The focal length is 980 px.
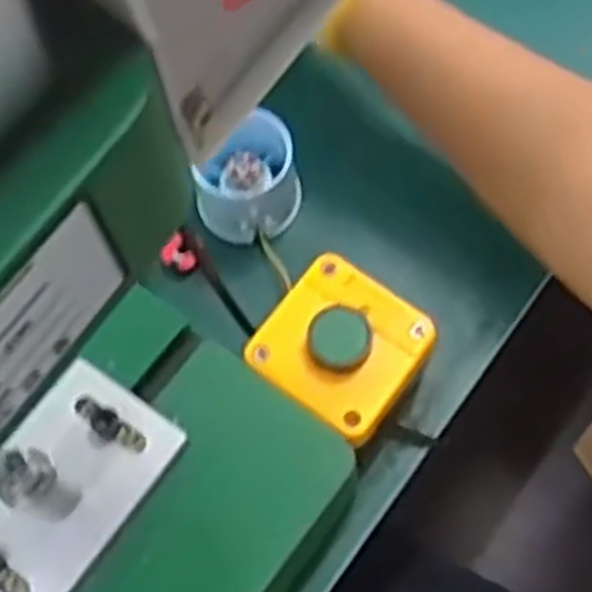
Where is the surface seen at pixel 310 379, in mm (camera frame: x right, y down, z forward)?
(7, 37, 435)

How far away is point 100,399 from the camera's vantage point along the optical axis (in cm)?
42.4

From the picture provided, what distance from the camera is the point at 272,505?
0.42 m

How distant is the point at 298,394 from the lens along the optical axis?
43.5 cm

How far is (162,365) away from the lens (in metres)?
0.44

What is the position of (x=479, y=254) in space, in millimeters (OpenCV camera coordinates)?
(100, -22, 530)

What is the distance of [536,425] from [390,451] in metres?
0.72

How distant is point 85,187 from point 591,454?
834mm

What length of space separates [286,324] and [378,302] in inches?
1.70

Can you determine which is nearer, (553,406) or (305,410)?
(305,410)

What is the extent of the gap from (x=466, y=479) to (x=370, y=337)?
2.713 feet

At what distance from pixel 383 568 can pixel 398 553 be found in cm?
1.6

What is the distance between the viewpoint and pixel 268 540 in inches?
16.42

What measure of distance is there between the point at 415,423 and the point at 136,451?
0.14 meters

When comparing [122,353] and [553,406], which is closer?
[122,353]

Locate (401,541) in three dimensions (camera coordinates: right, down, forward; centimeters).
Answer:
(7.7, 17.6, 71.1)

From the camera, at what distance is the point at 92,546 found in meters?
0.41

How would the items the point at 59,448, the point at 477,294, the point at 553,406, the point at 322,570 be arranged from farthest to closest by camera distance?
the point at 553,406, the point at 477,294, the point at 322,570, the point at 59,448

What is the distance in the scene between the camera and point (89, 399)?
0.42 m

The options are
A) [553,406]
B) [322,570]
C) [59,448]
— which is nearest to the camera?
[59,448]

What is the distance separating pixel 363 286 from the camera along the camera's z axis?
1.480ft

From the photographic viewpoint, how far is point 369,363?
17.21 inches
